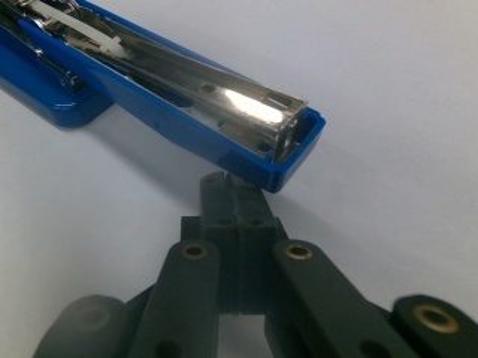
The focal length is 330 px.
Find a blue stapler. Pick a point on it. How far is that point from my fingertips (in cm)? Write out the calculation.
Where the fingertips would meet: pixel (222, 197), depth ≈ 11.2 cm
Blue stapler: pixel (75, 60), depth ≈ 11.3 cm
Ahead = object depth - fingertip depth = 11.3 - 11.2 = 0.1 cm
Right of the fingertips ≈ -5.1 cm
Down from the fingertips ≈ -4.8 cm
Straight-line distance = √(ahead² + right² + down²) = √(0.1² + (-5.1)² + (-4.8)²) = 7.0 cm
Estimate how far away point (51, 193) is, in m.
0.118
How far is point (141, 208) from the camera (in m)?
0.115
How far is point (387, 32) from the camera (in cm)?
16.9
